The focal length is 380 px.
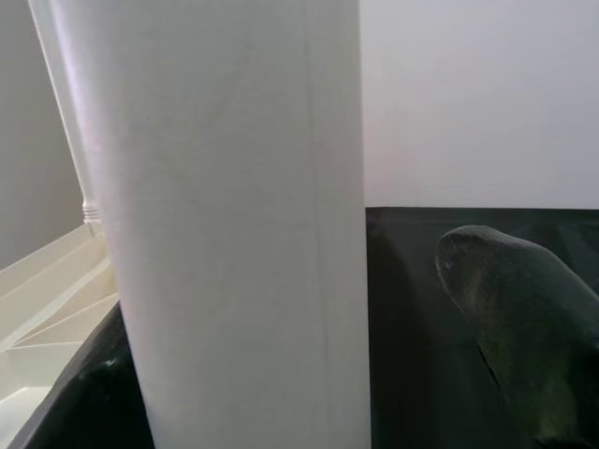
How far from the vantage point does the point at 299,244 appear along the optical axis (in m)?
0.06

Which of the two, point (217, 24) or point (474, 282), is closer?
point (217, 24)

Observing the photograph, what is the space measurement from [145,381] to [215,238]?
27mm

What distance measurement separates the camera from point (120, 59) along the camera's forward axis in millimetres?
53

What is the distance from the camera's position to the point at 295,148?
6.1cm

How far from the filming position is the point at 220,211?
0.06 meters

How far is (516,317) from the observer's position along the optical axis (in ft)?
0.22

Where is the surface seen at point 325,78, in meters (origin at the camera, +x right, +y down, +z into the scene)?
(0.004, -0.024, 0.063)

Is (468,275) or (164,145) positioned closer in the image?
(164,145)

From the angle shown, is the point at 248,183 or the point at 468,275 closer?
the point at 248,183

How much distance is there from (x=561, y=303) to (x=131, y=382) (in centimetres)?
7.1

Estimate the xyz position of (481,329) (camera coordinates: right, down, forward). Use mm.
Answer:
(37, 23, 77)

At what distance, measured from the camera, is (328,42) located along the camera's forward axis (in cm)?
6.3

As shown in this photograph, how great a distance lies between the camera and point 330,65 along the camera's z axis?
0.06m

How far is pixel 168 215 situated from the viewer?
61 mm

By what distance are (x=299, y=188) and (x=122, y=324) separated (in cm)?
3.9

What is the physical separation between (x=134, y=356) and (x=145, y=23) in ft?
0.17

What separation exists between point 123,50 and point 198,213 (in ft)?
0.08

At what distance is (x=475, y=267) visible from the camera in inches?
3.14

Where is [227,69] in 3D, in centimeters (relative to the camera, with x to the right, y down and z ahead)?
(-1.1, -2.2, 5.6)
